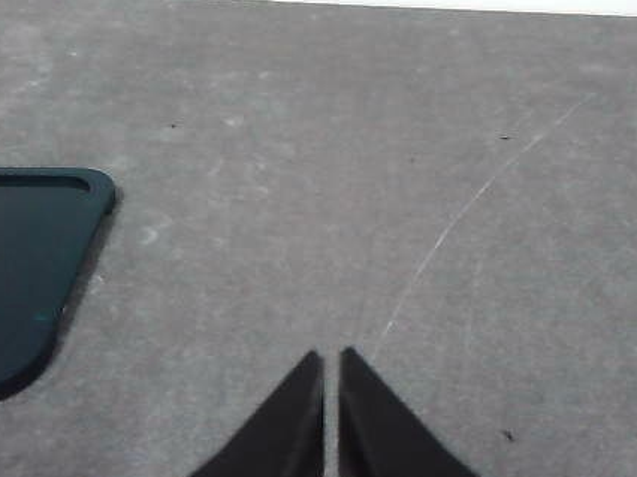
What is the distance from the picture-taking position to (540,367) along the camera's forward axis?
0.935ft

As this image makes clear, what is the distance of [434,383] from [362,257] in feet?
0.278

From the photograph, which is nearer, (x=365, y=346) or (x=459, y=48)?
(x=365, y=346)

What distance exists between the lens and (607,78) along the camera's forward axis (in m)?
0.550

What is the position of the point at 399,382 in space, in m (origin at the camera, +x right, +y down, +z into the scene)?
(0.033, 0.058, 0.275)

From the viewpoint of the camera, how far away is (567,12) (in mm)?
677

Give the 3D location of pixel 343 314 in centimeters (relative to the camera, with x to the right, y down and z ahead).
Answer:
(1.1, 3.4, 30.5)

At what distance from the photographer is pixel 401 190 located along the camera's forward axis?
393 millimetres

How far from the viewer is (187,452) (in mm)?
244

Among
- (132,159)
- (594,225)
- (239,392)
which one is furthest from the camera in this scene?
(132,159)

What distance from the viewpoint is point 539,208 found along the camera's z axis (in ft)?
1.258

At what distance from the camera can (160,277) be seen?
0.321 meters

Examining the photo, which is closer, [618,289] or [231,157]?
[618,289]

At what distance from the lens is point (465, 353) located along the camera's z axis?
28.9 centimetres

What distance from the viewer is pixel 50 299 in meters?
0.298

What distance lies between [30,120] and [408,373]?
308 mm

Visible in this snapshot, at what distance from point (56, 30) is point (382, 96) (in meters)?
0.291

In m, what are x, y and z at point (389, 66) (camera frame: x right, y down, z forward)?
(0.058, -0.142, 0.548)

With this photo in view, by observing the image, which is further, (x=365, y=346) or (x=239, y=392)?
(x=365, y=346)

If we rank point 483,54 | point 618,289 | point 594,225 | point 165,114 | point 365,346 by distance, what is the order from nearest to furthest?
point 365,346
point 618,289
point 594,225
point 165,114
point 483,54

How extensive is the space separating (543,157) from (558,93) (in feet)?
0.364

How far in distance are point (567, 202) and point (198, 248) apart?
213mm

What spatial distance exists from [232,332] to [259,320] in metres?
0.014
